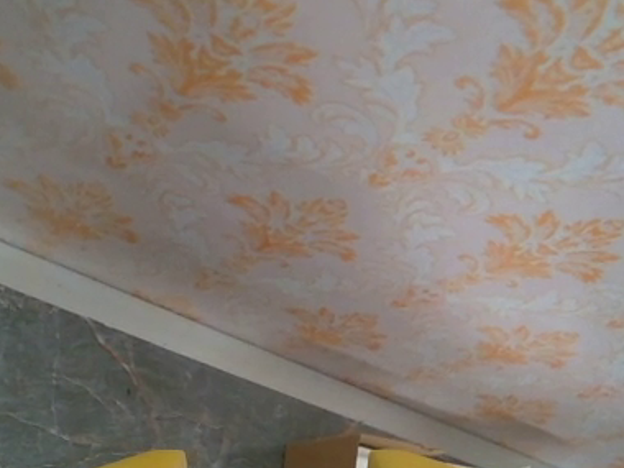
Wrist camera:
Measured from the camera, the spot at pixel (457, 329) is 32 cm away.
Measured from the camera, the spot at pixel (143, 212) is 26 cm away.
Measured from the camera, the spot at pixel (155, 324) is 31 cm away.
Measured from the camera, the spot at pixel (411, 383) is 39 cm away.
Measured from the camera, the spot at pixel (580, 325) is 30 cm away.
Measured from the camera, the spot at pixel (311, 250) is 27 cm away.
